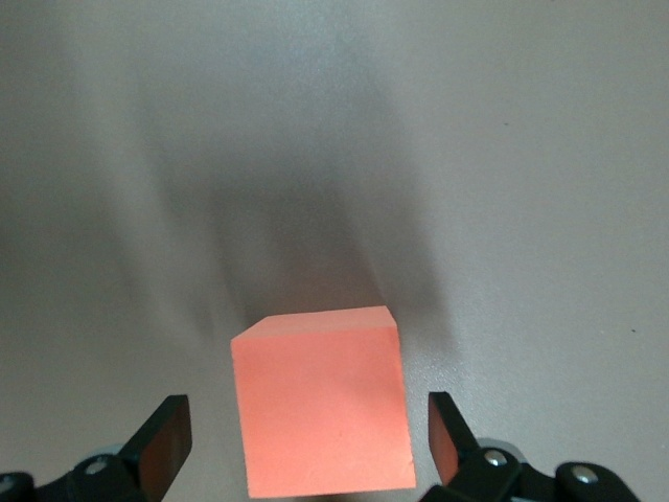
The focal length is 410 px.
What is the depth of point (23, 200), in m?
0.21
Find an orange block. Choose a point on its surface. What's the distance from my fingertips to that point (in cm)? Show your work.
Where the fingertips would meet: pixel (310, 400), depth: about 16.4 cm
Orange block: pixel (323, 400), depth: about 14.5 cm
Ahead = object depth - fingertip depth = 14.5 - 16.4 = -1.9 cm
Right of the fingertips: about 0.6 cm
Down from the fingertips: about -0.7 cm
Total distance = sqrt(ahead^2 + right^2 + down^2) = sqrt((-1.9)^2 + 0.6^2 + (-0.7)^2) = 2.1 cm
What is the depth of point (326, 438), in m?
0.14
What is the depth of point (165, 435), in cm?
12.8
